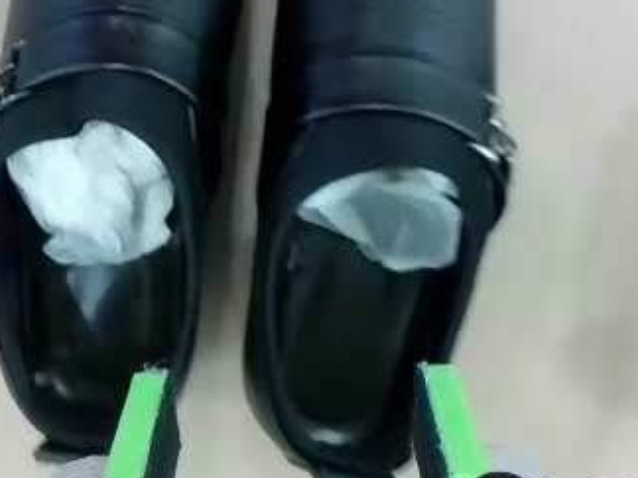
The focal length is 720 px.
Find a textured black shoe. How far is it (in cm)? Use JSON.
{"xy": [381, 85], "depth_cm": 20.5}
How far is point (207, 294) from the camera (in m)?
0.30
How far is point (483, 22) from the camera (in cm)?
23.5
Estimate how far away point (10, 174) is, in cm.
20.9
